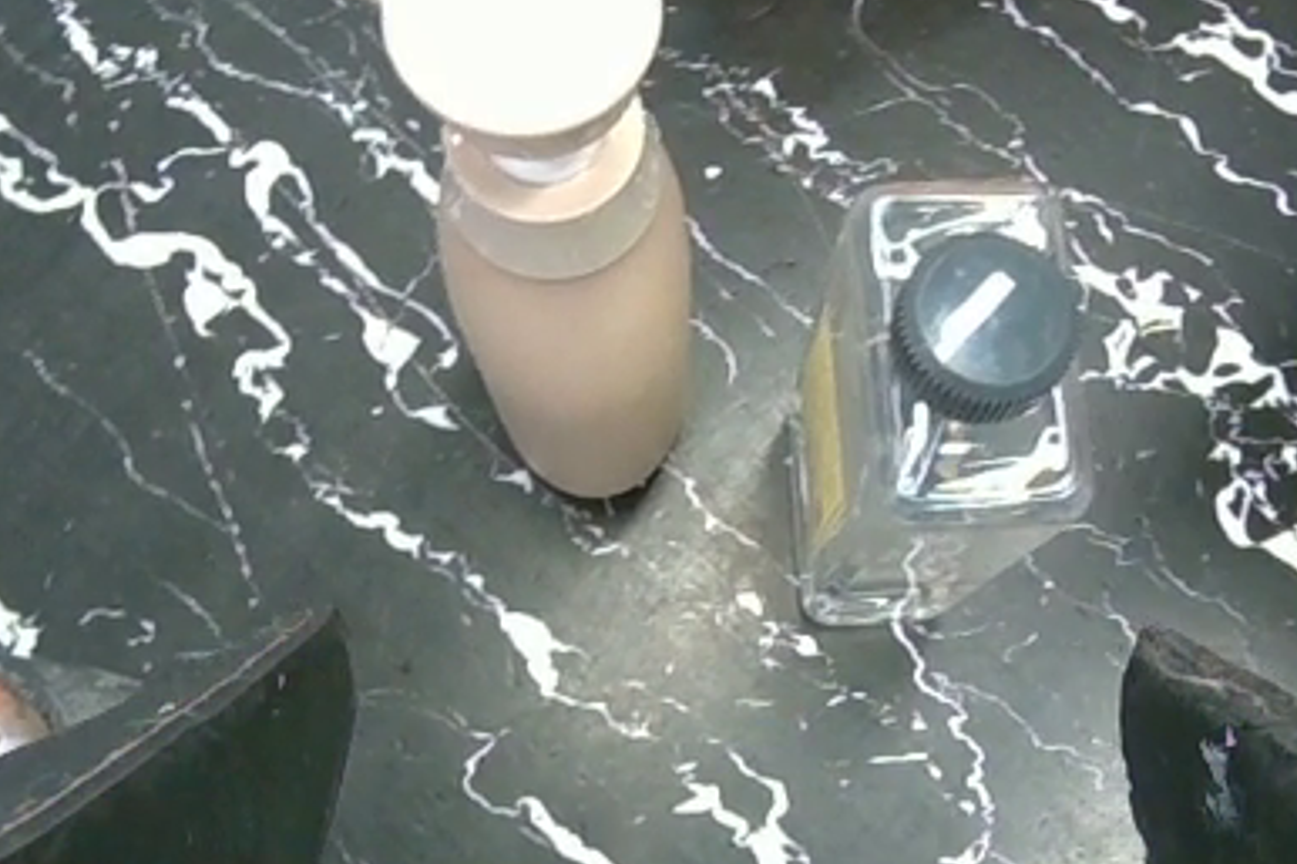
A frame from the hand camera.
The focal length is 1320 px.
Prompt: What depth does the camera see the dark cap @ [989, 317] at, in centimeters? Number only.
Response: 24.7

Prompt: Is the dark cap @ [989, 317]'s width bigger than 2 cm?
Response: yes

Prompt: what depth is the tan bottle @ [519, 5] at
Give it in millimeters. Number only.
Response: 229

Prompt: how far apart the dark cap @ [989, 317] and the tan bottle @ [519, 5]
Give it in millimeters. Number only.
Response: 102

